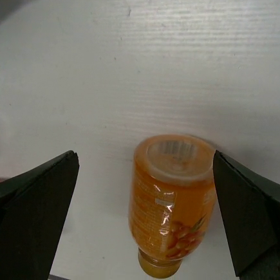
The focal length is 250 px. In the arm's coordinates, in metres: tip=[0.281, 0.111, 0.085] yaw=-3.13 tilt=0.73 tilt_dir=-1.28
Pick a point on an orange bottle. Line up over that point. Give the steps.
Orange bottle: at (172, 216)
Where the gripper would land: (160, 142)
Error right in the image ≈ 0.015 m
Error up in the image ≈ -0.041 m
Image right, in the arm's axes = (cos(yaw), sin(yaw)) = (cos(-3.13), sin(-3.13)) = (-1.000, -0.012)
Image up, in the arm's axes = (-sin(yaw), cos(yaw)) = (0.012, -1.000)
Move = error right × image right + error up × image up = 0.015 × (-1.000, -0.012) + (-0.041) × (0.012, -1.000) = (-0.015, 0.041) m
Target = tip + move = (0.281, 0.111) + (-0.015, 0.041) = (0.266, 0.152) m
Distance to move = √((-0.015)² + 0.041²) = 0.044 m
Lined up before the move (within 0.02 m)? 0.044 ≥ 0.02, so no
